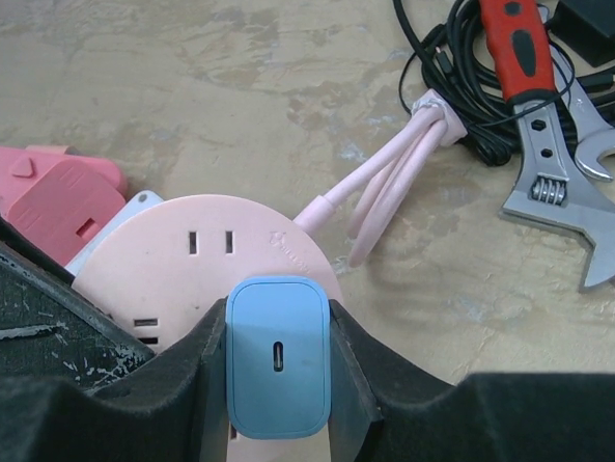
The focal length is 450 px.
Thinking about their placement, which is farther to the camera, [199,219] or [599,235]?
[599,235]

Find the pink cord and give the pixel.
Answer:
(376, 196)

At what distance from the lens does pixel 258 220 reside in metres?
0.16

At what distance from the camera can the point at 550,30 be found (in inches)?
13.32

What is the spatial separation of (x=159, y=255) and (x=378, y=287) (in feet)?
0.51

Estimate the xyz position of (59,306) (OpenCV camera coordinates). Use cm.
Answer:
(-7.2, 2.2, 12.7)

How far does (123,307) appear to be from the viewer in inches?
5.78

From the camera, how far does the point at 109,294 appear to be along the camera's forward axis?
0.15 metres

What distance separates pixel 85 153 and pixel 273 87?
0.560 feet

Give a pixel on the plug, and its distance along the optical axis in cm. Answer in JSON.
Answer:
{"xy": [277, 362], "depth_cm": 11.8}

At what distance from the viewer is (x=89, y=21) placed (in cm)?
47.8

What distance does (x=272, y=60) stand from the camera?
0.39 metres

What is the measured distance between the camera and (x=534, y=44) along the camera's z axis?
30.5 centimetres

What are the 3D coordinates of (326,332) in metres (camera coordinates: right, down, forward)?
(0.005, 0.027, 0.119)

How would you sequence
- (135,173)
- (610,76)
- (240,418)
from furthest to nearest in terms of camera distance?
(135,173) > (610,76) > (240,418)

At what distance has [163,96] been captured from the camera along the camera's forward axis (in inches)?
15.50

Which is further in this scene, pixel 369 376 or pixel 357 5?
pixel 357 5

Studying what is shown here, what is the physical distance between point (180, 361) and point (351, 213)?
0.711 feet

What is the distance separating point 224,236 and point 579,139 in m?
0.23

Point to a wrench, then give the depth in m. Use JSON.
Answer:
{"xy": [563, 191], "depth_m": 0.263}
